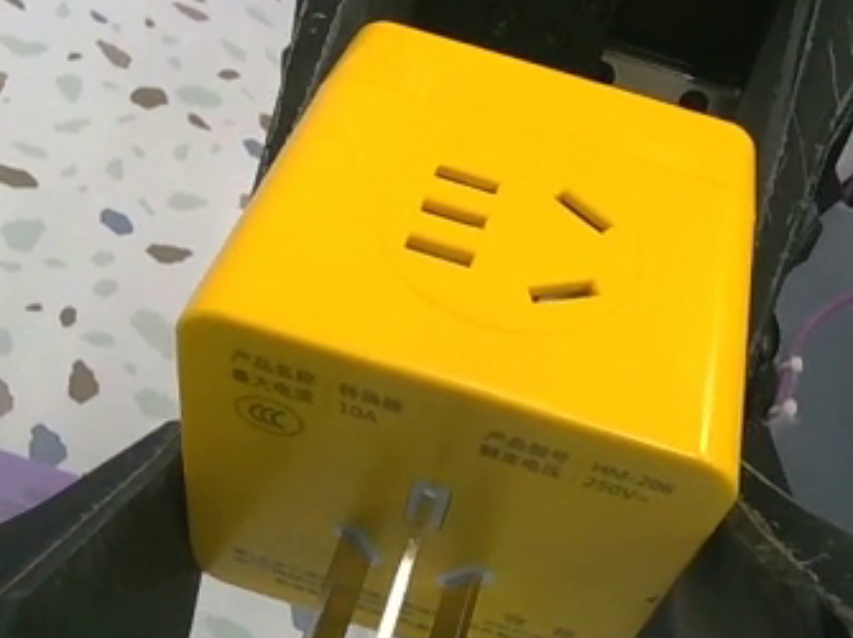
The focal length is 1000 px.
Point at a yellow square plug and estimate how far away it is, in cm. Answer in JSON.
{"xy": [466, 320], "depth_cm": 10.3}
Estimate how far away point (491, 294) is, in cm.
10.6
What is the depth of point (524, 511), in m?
0.110
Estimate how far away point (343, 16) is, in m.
0.144
